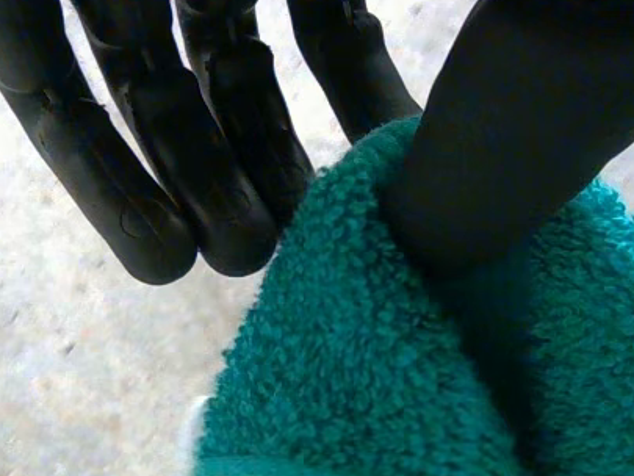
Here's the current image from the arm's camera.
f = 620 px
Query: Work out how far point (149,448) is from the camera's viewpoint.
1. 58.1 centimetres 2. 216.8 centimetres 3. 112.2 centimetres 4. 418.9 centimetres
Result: 1
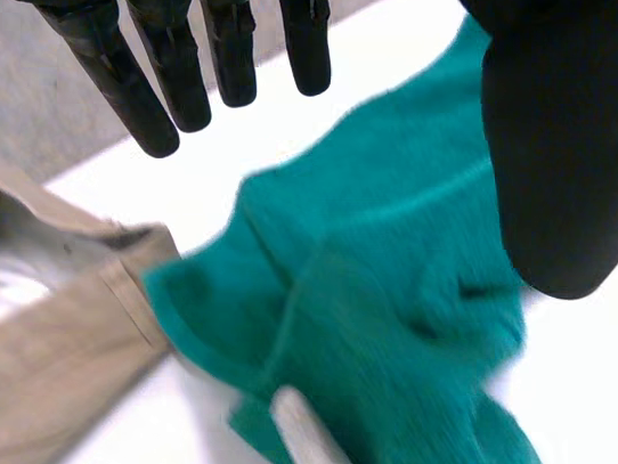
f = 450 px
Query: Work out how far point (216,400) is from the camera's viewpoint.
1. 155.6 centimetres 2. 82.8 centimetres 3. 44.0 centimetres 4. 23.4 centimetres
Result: 4
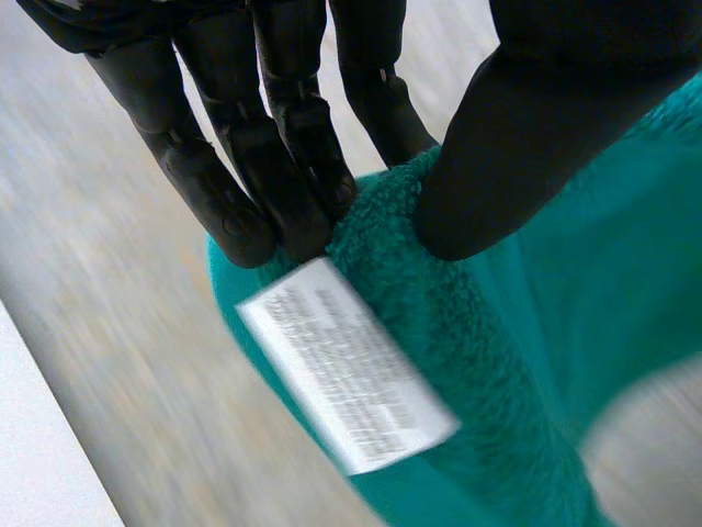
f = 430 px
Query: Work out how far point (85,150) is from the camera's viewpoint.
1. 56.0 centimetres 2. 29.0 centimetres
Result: 1
